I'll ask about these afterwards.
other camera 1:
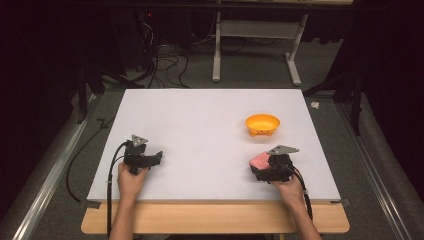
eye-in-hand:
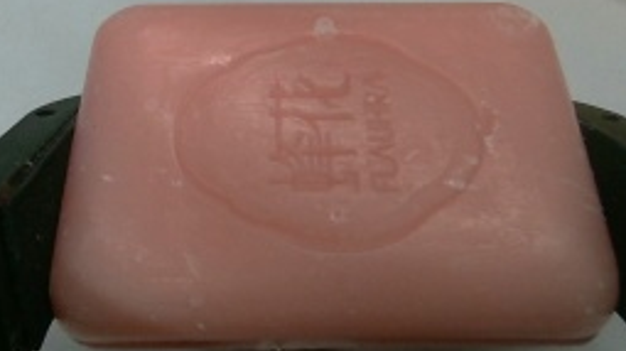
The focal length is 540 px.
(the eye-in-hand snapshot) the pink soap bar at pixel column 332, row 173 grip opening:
48 millimetres
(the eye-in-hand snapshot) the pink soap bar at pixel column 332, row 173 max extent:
71 millimetres
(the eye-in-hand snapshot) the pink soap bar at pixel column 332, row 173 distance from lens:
70 millimetres
